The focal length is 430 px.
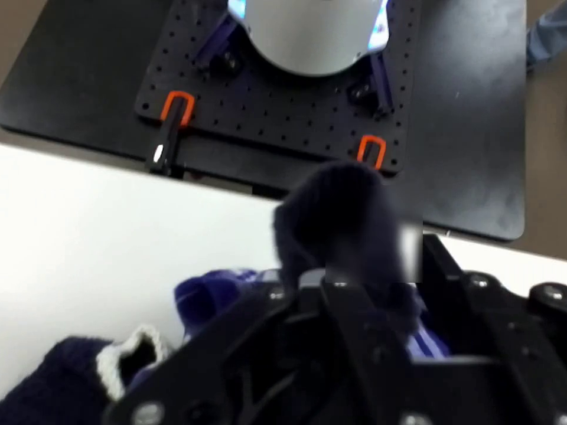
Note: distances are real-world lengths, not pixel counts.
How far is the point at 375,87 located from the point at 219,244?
0.260 metres

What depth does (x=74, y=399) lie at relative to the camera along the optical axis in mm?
284

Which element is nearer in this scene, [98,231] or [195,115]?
[98,231]

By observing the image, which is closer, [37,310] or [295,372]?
[295,372]

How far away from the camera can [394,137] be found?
1.607 feet

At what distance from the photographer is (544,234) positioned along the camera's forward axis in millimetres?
1337

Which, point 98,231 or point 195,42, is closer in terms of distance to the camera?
point 98,231

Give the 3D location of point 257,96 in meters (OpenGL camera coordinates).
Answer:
(-0.030, 0.132, -0.496)

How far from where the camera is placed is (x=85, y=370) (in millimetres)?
294

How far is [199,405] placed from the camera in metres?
0.084

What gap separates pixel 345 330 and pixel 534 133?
164.7 cm

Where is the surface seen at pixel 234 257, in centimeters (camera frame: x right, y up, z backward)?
(-4.2, -3.9, -37.7)

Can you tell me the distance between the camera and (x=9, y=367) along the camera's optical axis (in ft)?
1.102

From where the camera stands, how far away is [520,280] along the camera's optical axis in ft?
1.292

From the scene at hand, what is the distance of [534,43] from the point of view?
1533 mm

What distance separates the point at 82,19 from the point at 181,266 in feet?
1.120

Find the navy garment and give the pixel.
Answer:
[331, 201]

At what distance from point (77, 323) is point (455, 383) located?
33.2 cm
